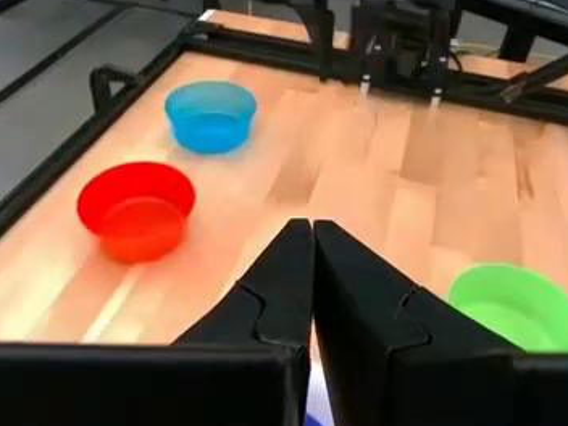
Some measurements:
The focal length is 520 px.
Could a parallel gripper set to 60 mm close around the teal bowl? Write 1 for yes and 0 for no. 0
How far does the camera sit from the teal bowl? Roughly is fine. 697 mm.
